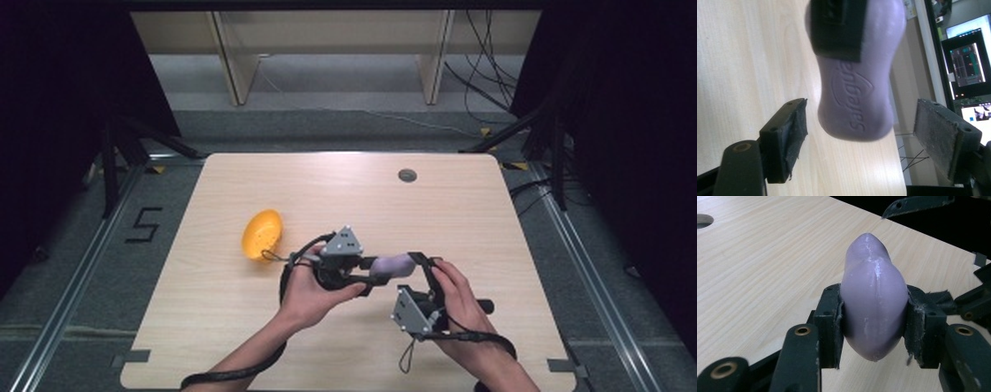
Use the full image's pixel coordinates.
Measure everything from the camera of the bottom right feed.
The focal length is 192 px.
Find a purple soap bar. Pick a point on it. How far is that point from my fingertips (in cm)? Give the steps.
Where the fingertips would meet: at (872, 298), depth ≈ 11.4 cm
Purple soap bar: at (873, 298), depth ≈ 7.9 cm
Ahead = object depth - fingertip depth = 7.9 - 11.4 = -3.5 cm
Right of the fingertips ≈ -0.3 cm
Down from the fingertips ≈ -0.3 cm
Distance = sqrt(ahead^2 + right^2 + down^2) = sqrt((-3.5)^2 + (-0.3)^2 + (-0.3)^2) = 3.5 cm
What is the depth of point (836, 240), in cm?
36.9
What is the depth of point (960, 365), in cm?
5.7
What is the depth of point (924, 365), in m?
0.077
